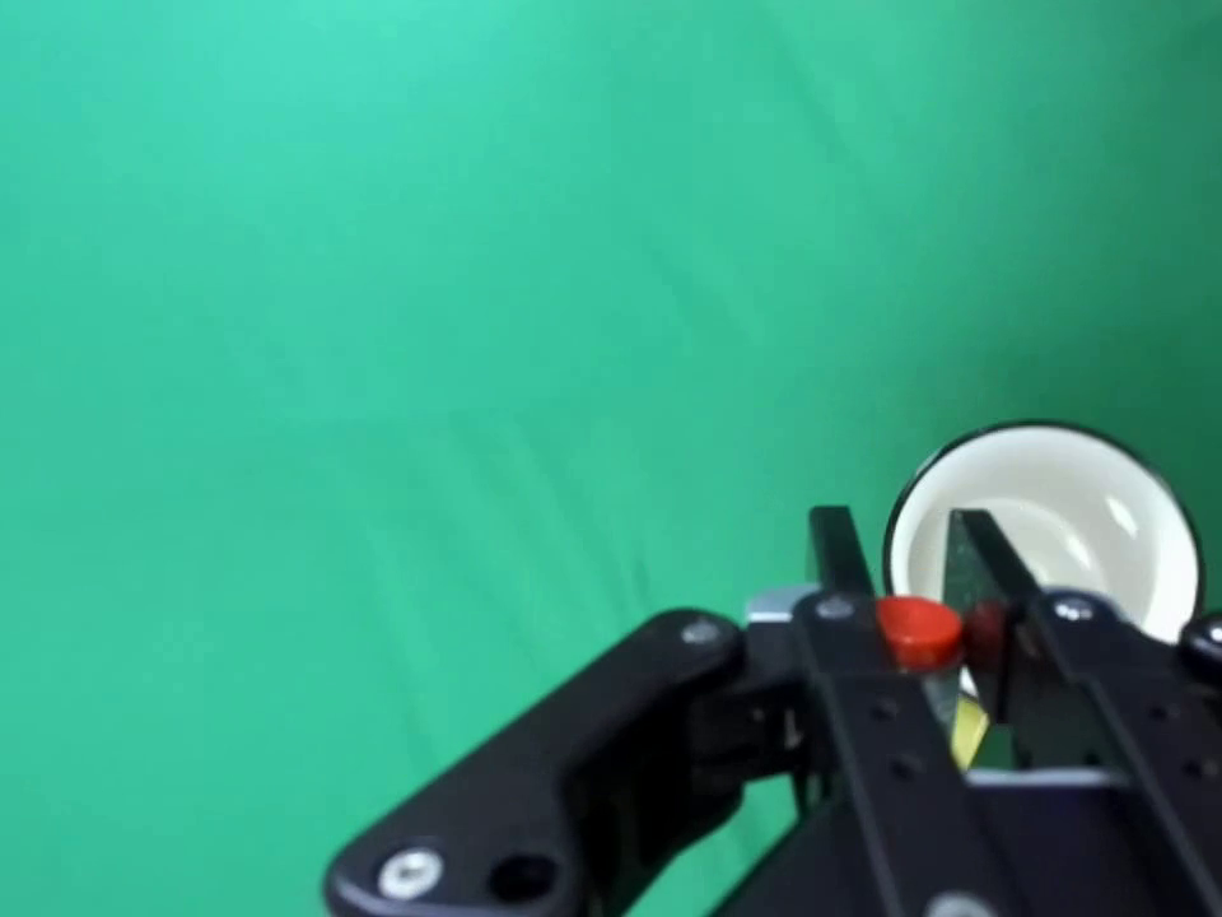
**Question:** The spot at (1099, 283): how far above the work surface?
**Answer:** Relative to the work surface, the height of the spot at (1099, 283) is 0.0 inches.

